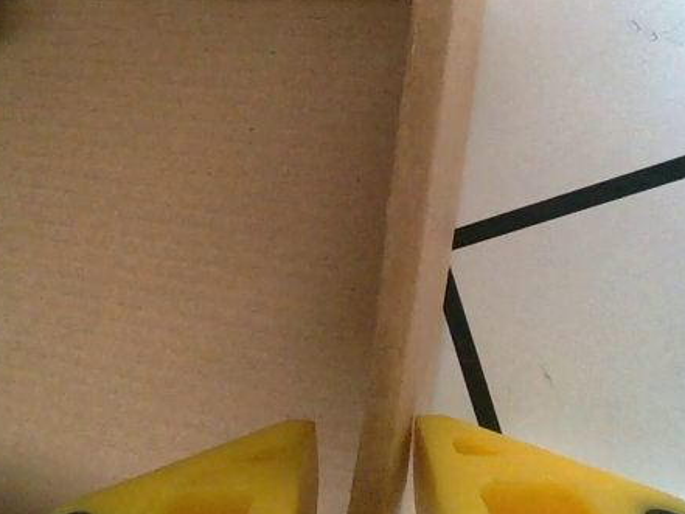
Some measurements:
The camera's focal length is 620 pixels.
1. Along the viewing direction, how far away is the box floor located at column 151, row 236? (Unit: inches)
5.5 in
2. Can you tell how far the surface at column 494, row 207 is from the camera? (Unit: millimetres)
121 mm
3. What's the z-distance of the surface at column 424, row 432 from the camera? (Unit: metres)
0.084 m
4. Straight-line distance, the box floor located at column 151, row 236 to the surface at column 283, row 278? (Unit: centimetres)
3.4 cm
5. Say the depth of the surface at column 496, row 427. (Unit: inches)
4.7 in
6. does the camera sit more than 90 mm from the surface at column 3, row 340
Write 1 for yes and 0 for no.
1
